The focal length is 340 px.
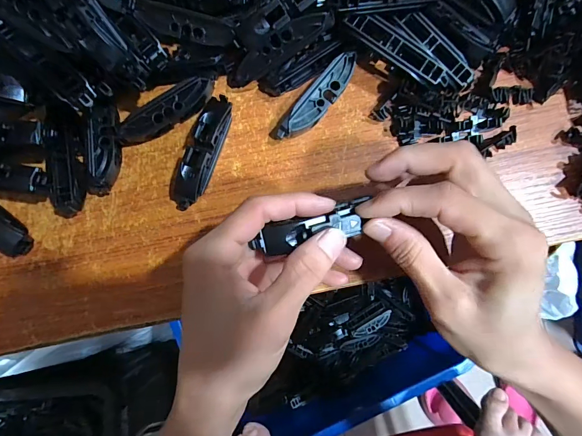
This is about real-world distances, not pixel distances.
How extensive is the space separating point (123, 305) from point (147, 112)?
134 millimetres

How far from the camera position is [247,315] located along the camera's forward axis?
0.149 metres

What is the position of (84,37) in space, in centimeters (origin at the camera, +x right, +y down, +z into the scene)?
(-12.1, -10.6, 19.9)

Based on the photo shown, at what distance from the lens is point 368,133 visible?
242mm

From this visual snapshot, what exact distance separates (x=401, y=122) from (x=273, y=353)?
173mm

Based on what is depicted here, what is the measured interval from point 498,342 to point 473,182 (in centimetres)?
7.6

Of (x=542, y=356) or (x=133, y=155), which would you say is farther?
(x=133, y=155)

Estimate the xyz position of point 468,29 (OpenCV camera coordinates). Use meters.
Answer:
(0.120, -0.127, 0.228)

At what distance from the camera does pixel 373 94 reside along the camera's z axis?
9.67 inches

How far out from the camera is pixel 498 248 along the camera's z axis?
0.144 m

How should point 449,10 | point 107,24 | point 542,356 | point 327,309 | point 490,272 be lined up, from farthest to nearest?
point 327,309
point 449,10
point 107,24
point 542,356
point 490,272

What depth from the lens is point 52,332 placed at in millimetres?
232

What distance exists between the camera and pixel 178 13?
22.3 cm

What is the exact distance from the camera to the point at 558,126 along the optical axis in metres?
0.235

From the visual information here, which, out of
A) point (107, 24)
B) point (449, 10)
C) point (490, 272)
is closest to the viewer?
point (490, 272)

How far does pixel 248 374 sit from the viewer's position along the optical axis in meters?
0.149

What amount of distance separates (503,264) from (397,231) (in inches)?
1.81

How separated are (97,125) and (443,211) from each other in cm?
22.7

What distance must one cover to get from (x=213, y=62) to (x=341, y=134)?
10.5cm

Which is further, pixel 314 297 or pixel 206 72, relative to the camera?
pixel 314 297

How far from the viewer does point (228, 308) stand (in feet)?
0.501

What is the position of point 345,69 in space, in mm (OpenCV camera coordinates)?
(38, -103, 234)

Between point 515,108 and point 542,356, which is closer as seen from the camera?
point 542,356
